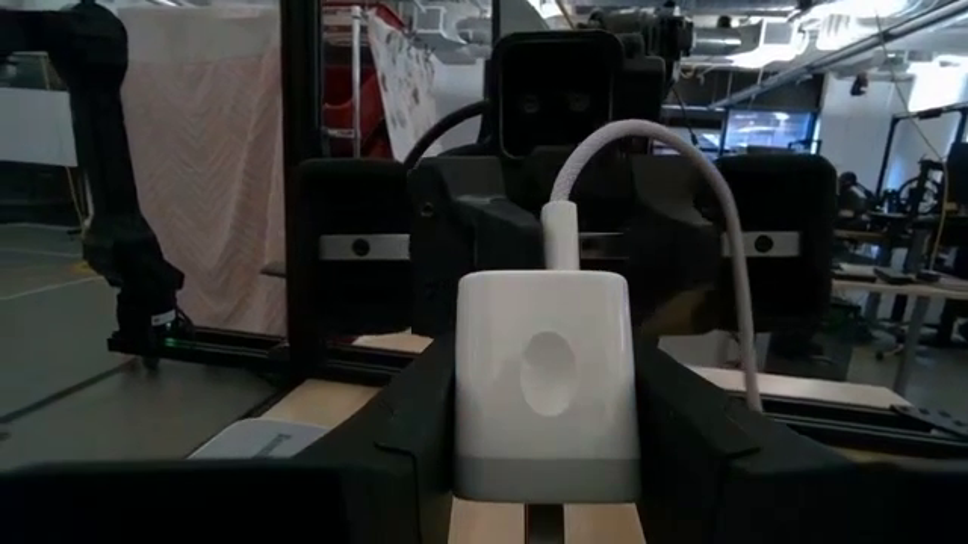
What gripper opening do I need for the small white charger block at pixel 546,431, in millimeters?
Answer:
Just about 31 mm.
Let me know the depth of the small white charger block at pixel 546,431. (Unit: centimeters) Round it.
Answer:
Its depth is about 8 cm.
